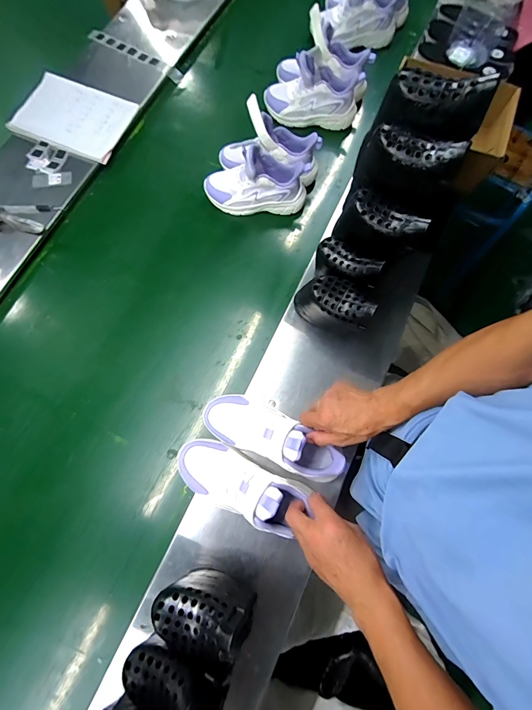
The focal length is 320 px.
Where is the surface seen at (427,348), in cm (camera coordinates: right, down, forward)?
(68.2, -2.9, 133.5)

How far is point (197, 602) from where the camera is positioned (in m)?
0.417

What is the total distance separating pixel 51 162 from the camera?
2.461 feet

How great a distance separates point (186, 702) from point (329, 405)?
15.51 inches

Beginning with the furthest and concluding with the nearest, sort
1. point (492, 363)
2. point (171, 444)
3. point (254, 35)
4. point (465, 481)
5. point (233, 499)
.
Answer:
1. point (254, 35)
2. point (171, 444)
3. point (233, 499)
4. point (492, 363)
5. point (465, 481)

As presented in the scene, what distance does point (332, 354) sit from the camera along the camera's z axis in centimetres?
66.0

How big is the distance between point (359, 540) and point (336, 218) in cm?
65.9

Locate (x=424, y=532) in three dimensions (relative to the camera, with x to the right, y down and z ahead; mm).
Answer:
(155, 172, 307)

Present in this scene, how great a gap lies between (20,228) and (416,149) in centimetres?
79.4

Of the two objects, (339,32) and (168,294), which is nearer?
(168,294)

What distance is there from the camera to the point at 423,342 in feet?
4.384

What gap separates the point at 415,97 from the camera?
0.495m

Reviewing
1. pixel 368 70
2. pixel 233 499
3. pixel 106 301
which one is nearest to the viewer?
pixel 233 499

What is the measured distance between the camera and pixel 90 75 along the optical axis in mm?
905

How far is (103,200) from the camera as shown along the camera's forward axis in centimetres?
76.4

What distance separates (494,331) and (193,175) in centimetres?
72.1

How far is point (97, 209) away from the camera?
0.761 m

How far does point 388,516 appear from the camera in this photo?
37.0 centimetres

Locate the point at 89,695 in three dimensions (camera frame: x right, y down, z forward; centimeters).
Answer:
(-29.0, 55.8, 51.8)

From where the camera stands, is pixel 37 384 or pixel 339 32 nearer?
pixel 37 384

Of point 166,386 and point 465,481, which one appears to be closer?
point 465,481

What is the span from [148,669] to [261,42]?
1.491 meters

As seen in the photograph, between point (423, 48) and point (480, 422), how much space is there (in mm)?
897
